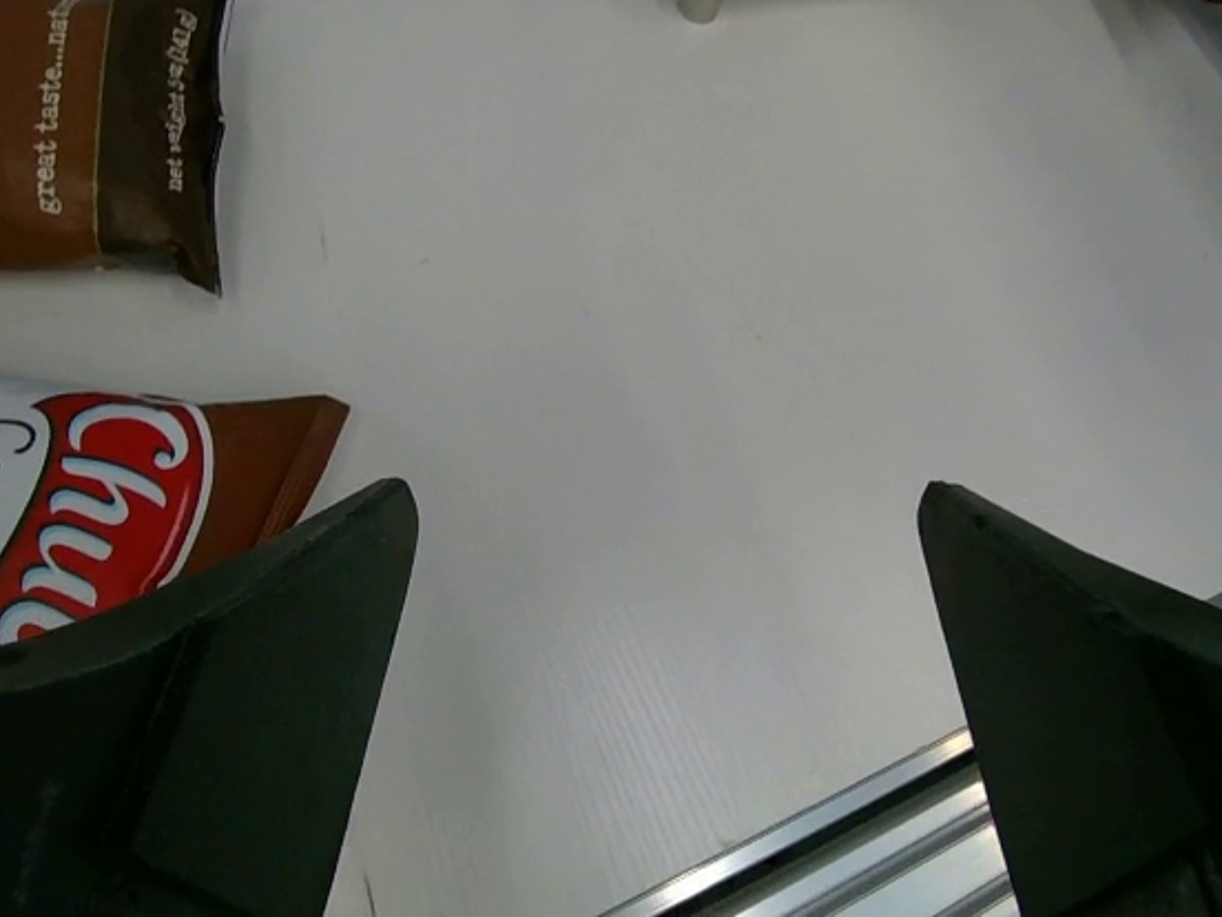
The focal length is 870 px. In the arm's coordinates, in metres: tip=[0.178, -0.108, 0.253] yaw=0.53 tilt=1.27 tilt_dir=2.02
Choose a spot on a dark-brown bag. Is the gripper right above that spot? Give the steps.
Dark-brown bag: pixel (96, 120)
Going straight down, the gripper lands at: (527, 648)
Gap right in the image: about -0.192 m
Gap up in the image: about 0.188 m
Image right, in the arm's axes = (cos(yaw), sin(yaw)) = (cos(0.53), sin(0.53)) = (0.863, 0.506)
Image up, in the arm's axes = (-sin(yaw), cos(yaw)) = (-0.506, 0.863)
Move = gap right * image right + gap up * image up = -0.192 * (0.863, 0.506) + 0.188 * (-0.506, 0.863) = (-0.261, 0.065) m
Goal = tip + move = (0.178, -0.108) + (-0.261, 0.065) = (-0.083, -0.043) m
Distance to move = sqrt((-0.261)^2 + 0.065^2) = 0.269 m
Lined up (within 0.02 m)? 0.269 >= 0.02, so no
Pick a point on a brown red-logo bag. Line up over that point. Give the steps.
Brown red-logo bag: pixel (107, 497)
Going straight down, the gripper lands at: (527, 648)
Gap right in the image: about -0.150 m
Gap up in the image: about 0.036 m
Image right, in the arm's axes = (cos(yaw), sin(yaw)) = (cos(0.53), sin(0.53)) = (0.863, 0.506)
Image up, in the arm's axes = (-sin(yaw), cos(yaw)) = (-0.506, 0.863)
Move = gap right * image right + gap up * image up = -0.150 * (0.863, 0.506) + 0.036 * (-0.506, 0.863) = (-0.148, -0.045) m
Goal = tip + move = (0.178, -0.108) + (-0.148, -0.045) = (0.030, -0.153) m
Distance to move = sqrt((-0.148)^2 + (-0.045)^2) = 0.155 m
Already lined up (within 0.02 m)? 0.155 >= 0.02, so no
